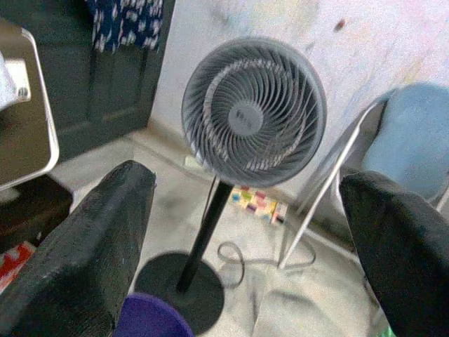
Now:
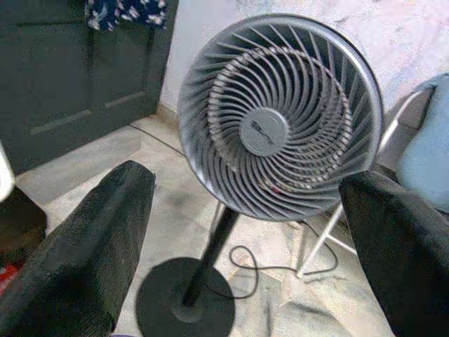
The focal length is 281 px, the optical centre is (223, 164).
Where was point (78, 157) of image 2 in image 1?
[77, 165]
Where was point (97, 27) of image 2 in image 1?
[103, 48]
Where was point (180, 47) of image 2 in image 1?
[170, 68]
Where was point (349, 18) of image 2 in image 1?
[315, 44]
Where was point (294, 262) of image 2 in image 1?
[276, 256]
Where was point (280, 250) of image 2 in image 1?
[263, 246]
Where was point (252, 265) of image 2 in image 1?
[239, 258]
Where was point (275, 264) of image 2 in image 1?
[259, 258]
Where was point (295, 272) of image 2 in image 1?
[277, 264]
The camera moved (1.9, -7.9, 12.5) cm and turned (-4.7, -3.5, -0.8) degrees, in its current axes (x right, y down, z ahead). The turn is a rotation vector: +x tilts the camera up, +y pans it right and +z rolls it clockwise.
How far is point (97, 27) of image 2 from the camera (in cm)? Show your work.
In image 1: (103, 48)
Lens distortion: small
Corrected for the turn = (103, 48) rotated by (4.7, 3.5, 0.8) degrees = (120, 22)
Shift in x = 120 - 97 = 23 px
Pixels from centre = 120 - 223 = -103 px
Depth = (focal length · move right - pixels from centre · move ahead) / shift = (281 · 1.9 - (-103) · 12.5) / 23 = (533.9 - (-1287.5)) / 23 = 1821.4 / 23 = 79.2 cm
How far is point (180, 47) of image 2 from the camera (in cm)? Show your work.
In image 1: (170, 68)
Lens distortion: small
Corrected for the turn = (170, 68) rotated by (4.7, 3.5, 0.8) degrees = (188, 42)
Shift in x = 188 - 180 = 8 px, too small to triangulate
Depth ≈ 131.6 cm
